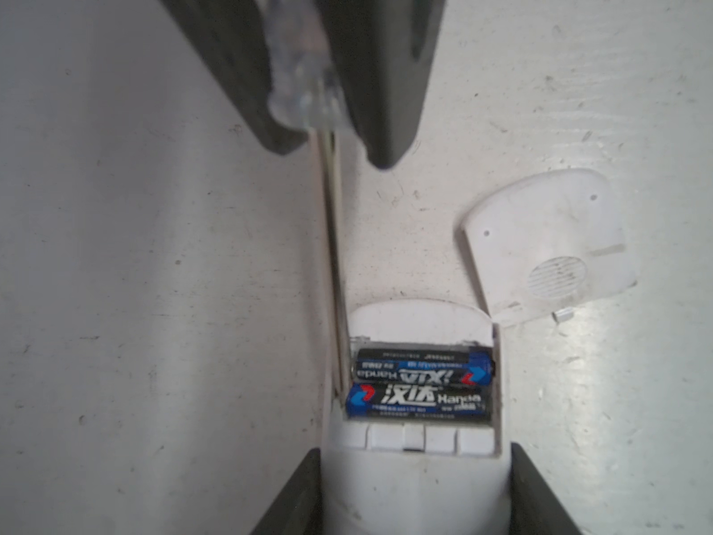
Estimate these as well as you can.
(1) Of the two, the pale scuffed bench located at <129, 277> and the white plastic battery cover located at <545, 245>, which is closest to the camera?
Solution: white plastic battery cover
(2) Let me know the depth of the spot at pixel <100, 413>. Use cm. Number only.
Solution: 12.9
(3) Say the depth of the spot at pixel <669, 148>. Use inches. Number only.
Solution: 3.6
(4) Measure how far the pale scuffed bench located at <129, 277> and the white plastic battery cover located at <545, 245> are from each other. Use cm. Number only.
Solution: 16.2
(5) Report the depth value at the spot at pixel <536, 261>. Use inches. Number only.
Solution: 3.8
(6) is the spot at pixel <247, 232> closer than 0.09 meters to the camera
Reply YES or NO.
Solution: NO.
